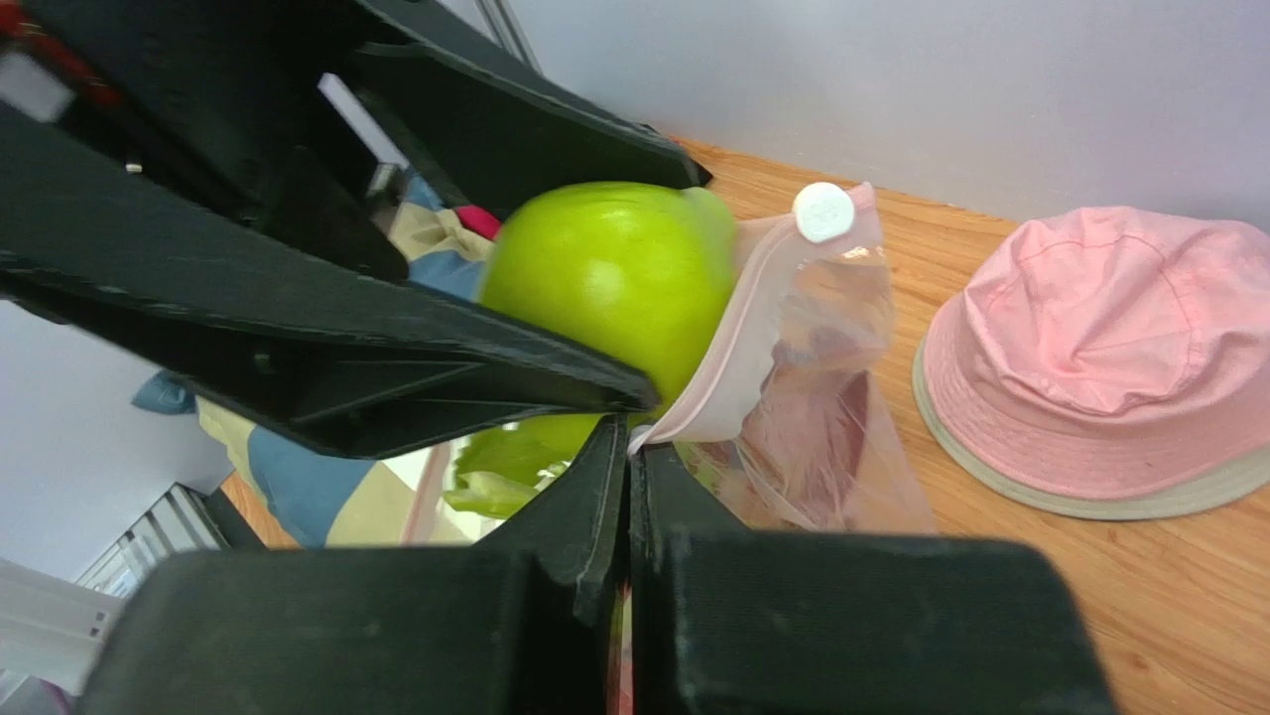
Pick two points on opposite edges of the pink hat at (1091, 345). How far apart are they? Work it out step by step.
Real span ≈ 22.7 cm
Edges: (1091, 207), (1091, 518)
Span in the image = 518 - 207 = 311 px
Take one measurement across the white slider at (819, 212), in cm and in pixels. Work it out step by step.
Real span ≈ 1.4 cm
Edges: (796, 223), (851, 198)
Span in the image = √((851 - 796)² + (223 - 198)²) = 60 px
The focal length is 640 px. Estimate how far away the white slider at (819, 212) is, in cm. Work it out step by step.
Depth = focal length × real span / span in the image = 640 × 1.4 / 60 = 14.9 cm
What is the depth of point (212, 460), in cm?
83.3
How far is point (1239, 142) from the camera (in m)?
0.45
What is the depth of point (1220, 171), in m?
0.47
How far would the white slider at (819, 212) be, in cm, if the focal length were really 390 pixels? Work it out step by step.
Depth = focal length × real span / span in the image = 390 × 1.4 / 60 = 9.1 cm
